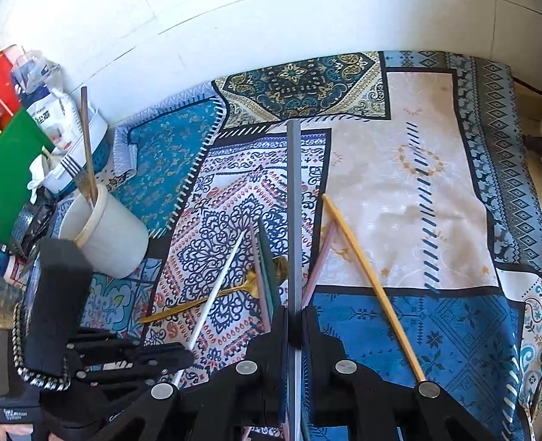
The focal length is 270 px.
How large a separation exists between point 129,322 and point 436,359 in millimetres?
309

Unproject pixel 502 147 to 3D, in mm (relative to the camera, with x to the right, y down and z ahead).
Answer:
(272, -98, 222)

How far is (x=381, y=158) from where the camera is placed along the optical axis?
0.266 m

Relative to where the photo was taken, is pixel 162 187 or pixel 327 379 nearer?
pixel 327 379

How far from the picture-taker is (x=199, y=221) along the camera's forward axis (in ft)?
0.986

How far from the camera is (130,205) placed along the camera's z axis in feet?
1.223

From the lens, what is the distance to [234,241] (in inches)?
10.66

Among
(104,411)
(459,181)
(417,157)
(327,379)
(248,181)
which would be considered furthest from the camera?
(248,181)

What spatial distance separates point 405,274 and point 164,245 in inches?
10.28

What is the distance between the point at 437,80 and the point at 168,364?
0.426 meters

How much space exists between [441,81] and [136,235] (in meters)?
0.427

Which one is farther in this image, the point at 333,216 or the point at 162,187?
the point at 162,187

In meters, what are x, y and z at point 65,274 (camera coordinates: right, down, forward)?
(-0.100, 0.023, 0.099)

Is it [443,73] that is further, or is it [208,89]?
[208,89]

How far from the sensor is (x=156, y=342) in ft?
0.788

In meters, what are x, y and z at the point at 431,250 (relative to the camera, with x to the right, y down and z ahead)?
(0.137, 0.023, 0.200)

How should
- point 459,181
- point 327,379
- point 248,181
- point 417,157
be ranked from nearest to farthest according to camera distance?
point 327,379 < point 459,181 < point 417,157 < point 248,181

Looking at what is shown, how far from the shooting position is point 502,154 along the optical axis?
222mm

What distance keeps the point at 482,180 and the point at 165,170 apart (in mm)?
416

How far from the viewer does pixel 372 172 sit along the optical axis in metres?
0.259

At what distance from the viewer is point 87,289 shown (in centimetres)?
10.9

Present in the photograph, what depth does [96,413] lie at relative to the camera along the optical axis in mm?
93
